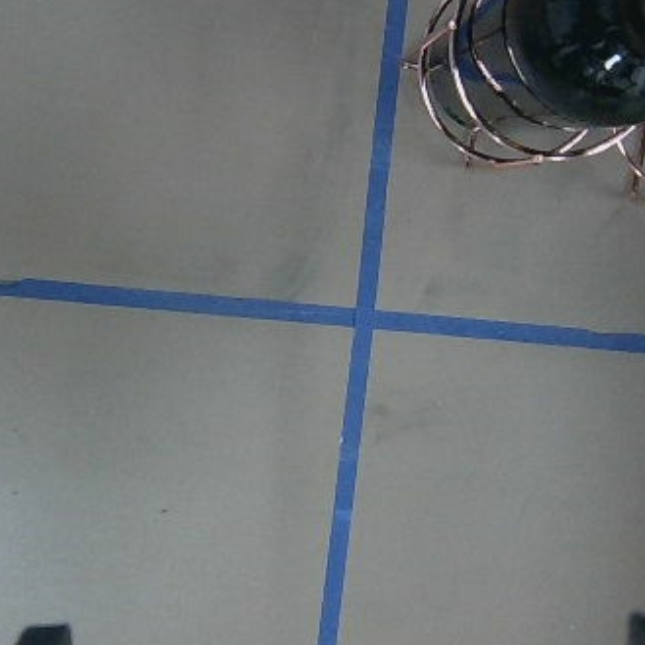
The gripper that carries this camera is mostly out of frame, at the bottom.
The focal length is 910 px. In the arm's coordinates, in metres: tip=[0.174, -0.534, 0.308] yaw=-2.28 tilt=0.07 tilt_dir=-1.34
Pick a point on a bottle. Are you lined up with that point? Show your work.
Bottle: pixel (596, 34)
Spot straight below the gripper: (278, 396)
Offset right in the picture ~ 0.090 m
Offset up in the picture ~ 0.134 m
Picture right, in the arm's axes = (cos(yaw), sin(yaw)) = (cos(-2.28), sin(-2.28)) = (-0.651, -0.759)
Picture up, in the arm's axes = (-sin(yaw), cos(yaw)) = (0.759, -0.651)
Move = offset right * picture right + offset up * picture up = 0.090 * (-0.651, -0.759) + 0.134 * (0.759, -0.651) = (0.043, -0.156) m
Target = tip + move = (0.174, -0.534) + (0.043, -0.156) = (0.217, -0.690) m
Distance to move = sqrt(0.043**2 + (-0.156)**2) = 0.162 m
Lined up (within 0.02 m)? 0.162 >= 0.02, so no
